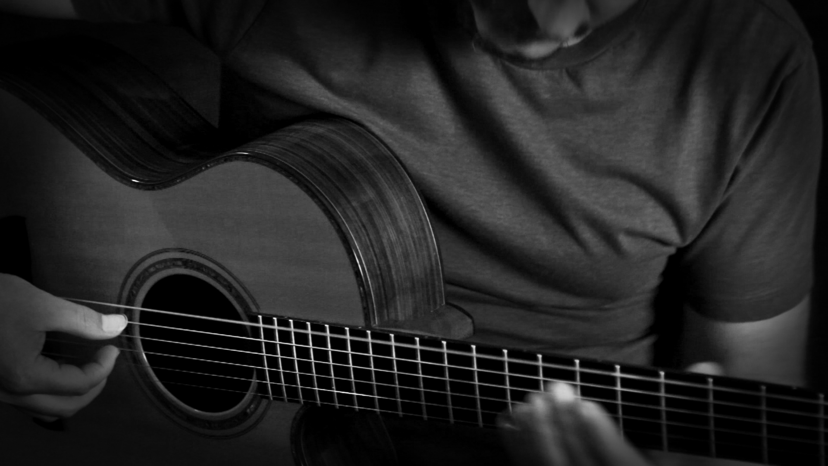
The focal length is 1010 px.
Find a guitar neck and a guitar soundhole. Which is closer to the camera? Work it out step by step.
Guitar neck: pixel (519, 375), depth ≈ 61.4 cm
Guitar soundhole: pixel (196, 344), depth ≈ 70.0 cm
Depths: 61.4 < 70.0
Closer: guitar neck
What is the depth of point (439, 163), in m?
0.707
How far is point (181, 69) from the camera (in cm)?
80.7
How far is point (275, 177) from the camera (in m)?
0.666
